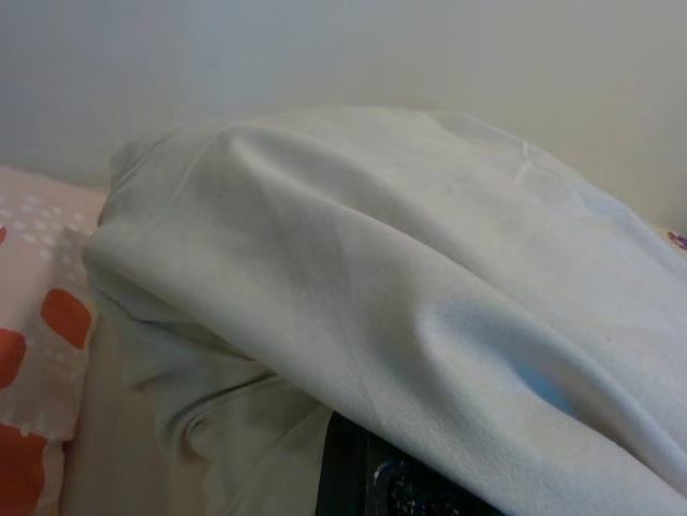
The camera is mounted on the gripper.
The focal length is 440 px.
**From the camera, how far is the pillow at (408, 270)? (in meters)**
About 0.073 m.

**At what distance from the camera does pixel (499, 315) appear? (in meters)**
About 0.068 m.

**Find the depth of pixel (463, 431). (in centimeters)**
About 6.0 cm.

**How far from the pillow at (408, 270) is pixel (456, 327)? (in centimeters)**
About 1.2 cm.

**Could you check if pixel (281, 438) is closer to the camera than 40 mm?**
No.

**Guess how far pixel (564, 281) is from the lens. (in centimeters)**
About 8.9 cm.

